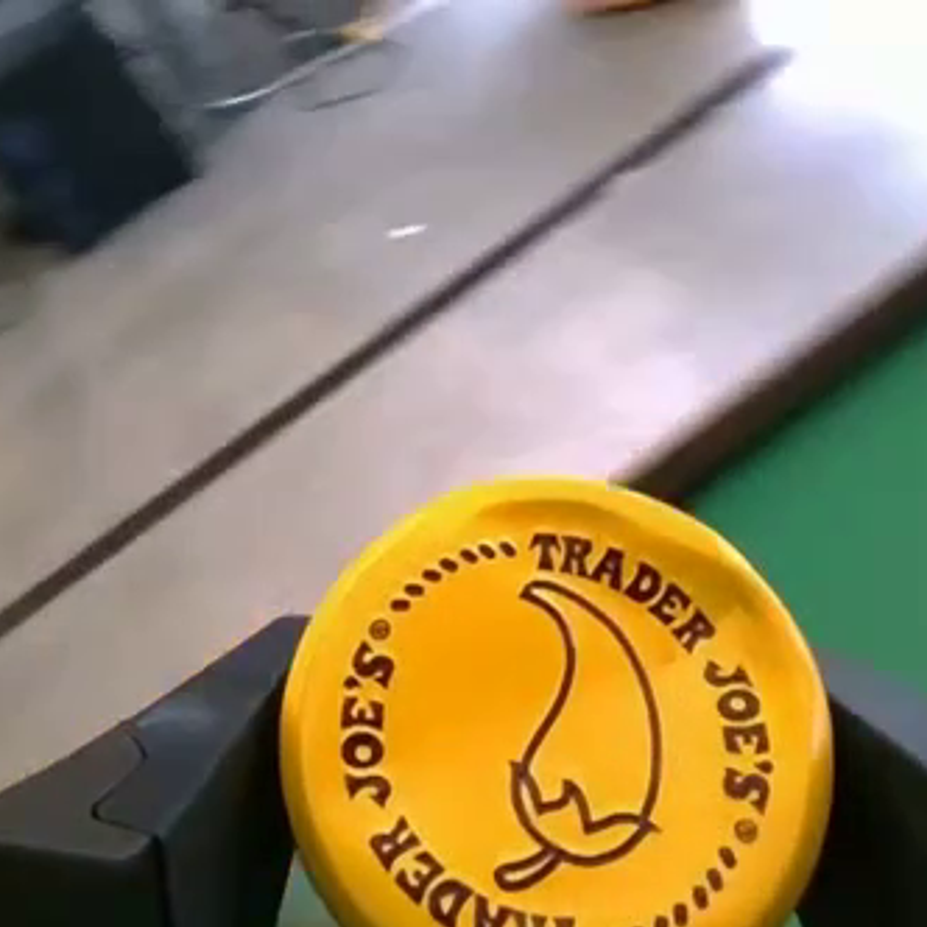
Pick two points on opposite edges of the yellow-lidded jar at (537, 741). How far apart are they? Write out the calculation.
Actual size ~ 4.8 cm
Opposite edges: (277, 741), (833, 741)
Size in pixels = 833 - 277 = 556 px
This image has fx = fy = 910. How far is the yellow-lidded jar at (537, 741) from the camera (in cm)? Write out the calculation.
Depth = focal length * actual size / size in pixels = 910 * 4.8 / 556 = 7.9 cm
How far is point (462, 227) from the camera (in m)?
2.04
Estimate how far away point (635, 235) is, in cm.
182.8
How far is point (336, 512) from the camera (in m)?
1.66
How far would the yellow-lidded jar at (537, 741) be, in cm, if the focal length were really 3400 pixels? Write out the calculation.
Depth = focal length * actual size / size in pixels = 3400 * 4.8 / 556 = 29.4 cm
